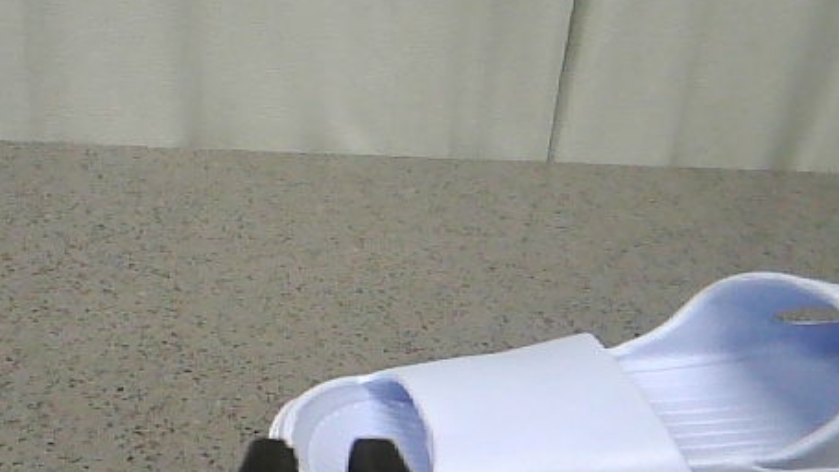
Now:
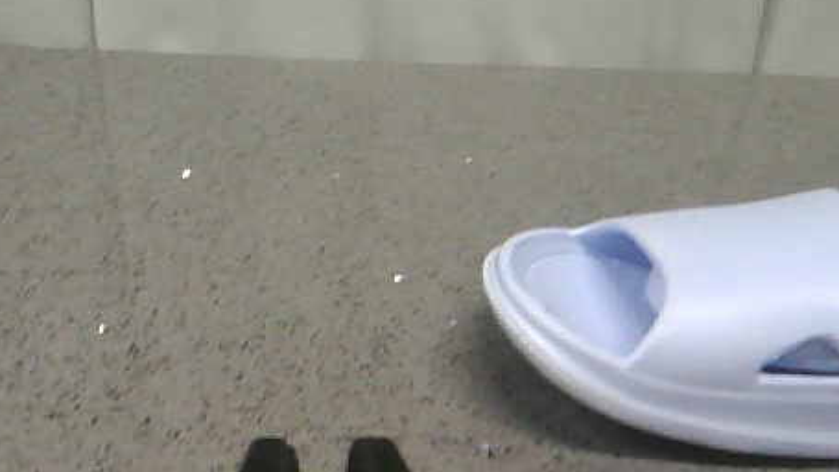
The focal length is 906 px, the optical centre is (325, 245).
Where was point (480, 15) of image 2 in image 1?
[294, 104]
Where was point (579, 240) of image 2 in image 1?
[367, 387]
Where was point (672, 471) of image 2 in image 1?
out of view
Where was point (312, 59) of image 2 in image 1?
[126, 146]
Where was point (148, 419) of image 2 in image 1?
out of view
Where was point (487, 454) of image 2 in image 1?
out of view
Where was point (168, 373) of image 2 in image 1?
out of view
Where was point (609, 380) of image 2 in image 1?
out of view
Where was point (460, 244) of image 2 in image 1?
[261, 375]
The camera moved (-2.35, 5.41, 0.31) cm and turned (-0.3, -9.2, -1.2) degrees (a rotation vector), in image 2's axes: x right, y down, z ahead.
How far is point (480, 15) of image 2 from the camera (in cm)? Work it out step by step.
Same point in image 1: (294, 104)
Lens distortion: small
Corrected for the turn = (294, 104) rotated by (0.3, 9.2, 1.2) degrees = (443, 99)
Disparity in y = 99 - 15 = 84 px
Pixels from centre = 99 - 245 = -146 px
Depth = (focal length * move down - pixels from centre * move ahead) / disparity = (906 * 5.41 - (-146) * 0.31) / 84 = (4901.46 - (-45.26)) / 84 = 4946.72 / 84 = 58.9 cm
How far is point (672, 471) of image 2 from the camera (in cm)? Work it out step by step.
Same point in image 1: out of view, so can't triangulate
Estimated depth: about 26.7 cm
